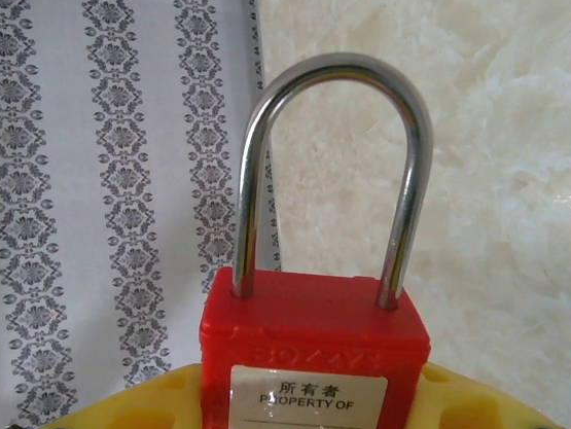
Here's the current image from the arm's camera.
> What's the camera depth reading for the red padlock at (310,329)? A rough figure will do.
approximately 0.06 meters
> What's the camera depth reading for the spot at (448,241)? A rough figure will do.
approximately 0.36 meters
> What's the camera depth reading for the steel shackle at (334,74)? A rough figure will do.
approximately 0.06 meters
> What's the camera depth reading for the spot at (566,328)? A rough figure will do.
approximately 0.28 meters
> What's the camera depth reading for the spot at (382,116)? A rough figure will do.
approximately 0.42 meters
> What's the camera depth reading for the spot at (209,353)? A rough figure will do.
approximately 0.07 meters
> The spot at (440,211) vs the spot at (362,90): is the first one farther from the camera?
no
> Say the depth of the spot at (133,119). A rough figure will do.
approximately 0.60 meters
